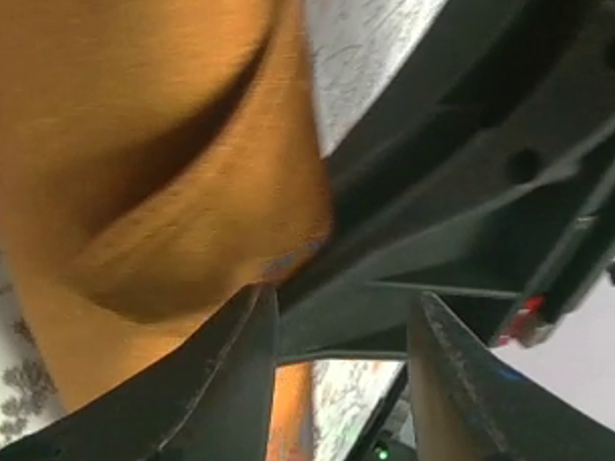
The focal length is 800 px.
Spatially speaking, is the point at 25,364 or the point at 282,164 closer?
the point at 282,164

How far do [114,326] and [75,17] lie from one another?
0.187 feet

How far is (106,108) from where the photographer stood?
0.110 metres

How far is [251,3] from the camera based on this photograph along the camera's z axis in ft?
0.364

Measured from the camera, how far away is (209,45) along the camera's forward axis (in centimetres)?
10.9

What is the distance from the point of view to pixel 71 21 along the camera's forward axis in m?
0.102

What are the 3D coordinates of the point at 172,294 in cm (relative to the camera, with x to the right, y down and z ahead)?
(-2.3, 1.1, 13.7)

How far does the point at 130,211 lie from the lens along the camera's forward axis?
0.400 feet

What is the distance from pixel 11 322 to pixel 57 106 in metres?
0.079

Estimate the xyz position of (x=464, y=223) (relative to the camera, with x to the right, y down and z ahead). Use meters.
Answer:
(0.038, -0.002, 0.189)

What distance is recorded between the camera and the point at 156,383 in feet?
0.317

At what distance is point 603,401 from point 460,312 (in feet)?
2.264

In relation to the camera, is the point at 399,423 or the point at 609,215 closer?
the point at 609,215

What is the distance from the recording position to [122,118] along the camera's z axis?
0.366 ft

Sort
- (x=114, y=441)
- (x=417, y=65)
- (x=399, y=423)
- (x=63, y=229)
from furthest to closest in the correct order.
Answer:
1. (x=399, y=423)
2. (x=417, y=65)
3. (x=63, y=229)
4. (x=114, y=441)

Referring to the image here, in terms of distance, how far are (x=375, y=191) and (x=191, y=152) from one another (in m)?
0.083

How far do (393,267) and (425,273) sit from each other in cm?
1.2

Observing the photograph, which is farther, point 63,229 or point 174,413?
point 63,229

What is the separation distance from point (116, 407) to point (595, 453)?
5.1 cm

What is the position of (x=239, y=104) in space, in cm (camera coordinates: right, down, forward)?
(-1.0, -1.9, 11.8)

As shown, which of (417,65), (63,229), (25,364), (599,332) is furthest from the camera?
(599,332)

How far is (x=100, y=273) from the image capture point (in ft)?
0.418

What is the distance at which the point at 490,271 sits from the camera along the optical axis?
205 millimetres
